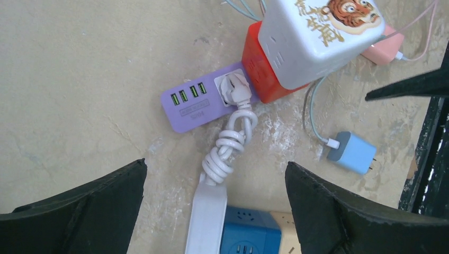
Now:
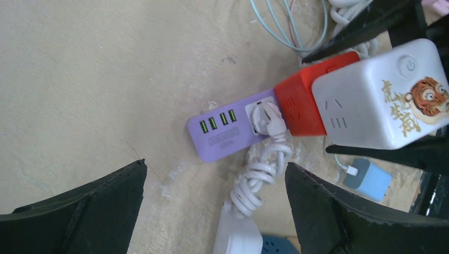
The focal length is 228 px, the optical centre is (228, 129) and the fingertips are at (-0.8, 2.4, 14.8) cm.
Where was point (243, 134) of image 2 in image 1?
[213, 105]
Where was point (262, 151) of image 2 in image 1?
[229, 118]
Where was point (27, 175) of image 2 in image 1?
[22, 150]
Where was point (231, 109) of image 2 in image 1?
[201, 82]
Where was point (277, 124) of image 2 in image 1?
[241, 91]
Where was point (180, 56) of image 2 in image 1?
[156, 39]
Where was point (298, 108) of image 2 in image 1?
[256, 67]
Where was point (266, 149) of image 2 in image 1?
[232, 115]
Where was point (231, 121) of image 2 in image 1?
[201, 93]
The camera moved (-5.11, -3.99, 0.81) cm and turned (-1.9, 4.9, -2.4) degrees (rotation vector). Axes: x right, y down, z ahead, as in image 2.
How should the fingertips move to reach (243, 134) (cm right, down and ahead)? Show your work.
In image 1: (213, 105)
Lens distortion: small
Without the rotation = (213, 105) rotated by (1.9, -4.9, 2.4) degrees = (194, 96)
Disparity in x = 194 - 243 = -49 px
Pixels from centre = 194 - 228 = -34 px
Depth = (focal length × move right - pixels from centre × move ahead) / disparity = (228 × (-5.11) - (-34) × 0.81) / (-49) = (-1165.08 - (-27.54)) / (-49) = -1137.54 / (-49) = 23.2 cm
Right of the camera = (x - centre x) × depth / focal length = (243 - 228) × 23.2 / 228 = 1.5 cm
Down from the camera = (y - centre y) × depth / focal length = (134 - 129) × 23.2 / 228 = 0.5 cm
Offset = (right, down, depth) - fingertips = (1.5, 0.5, 23.2) - (-0.8, 2.4, 14.8) = (2.3, -1.9, 8.4) cm
Between the fingers? no
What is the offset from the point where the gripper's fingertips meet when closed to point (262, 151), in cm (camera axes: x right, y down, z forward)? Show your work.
In image 1: (229, 118)
Lens distortion: small
Without the rotation = (229, 118) rotated by (1.9, -4.9, 2.4) degrees = (210, 110)
Disparity in x = 210 - 262 = -52 px
Pixels from centre = 210 - 228 = -18 px
Depth = (focal length × move right - pixels from centre × move ahead) / disparity = (228 × (-5.11) - (-18) × 0.81) / (-52) = (-1165.08 - (-14.58)) / (-52) = -1150.5 / (-52) = 22.1 cm
Right of the camera = (x - centre x) × depth / focal length = (262 - 228) × 22.1 / 228 = 3.3 cm
Down from the camera = (y - centre y) × depth / focal length = (151 - 129) × 22.1 / 228 = 2.1 cm
Offset = (right, down, depth) - fingertips = (3.3, 2.1, 22.1) - (-0.8, 2.4, 14.8) = (4.1, -0.3, 7.3) cm
Between the fingers? no
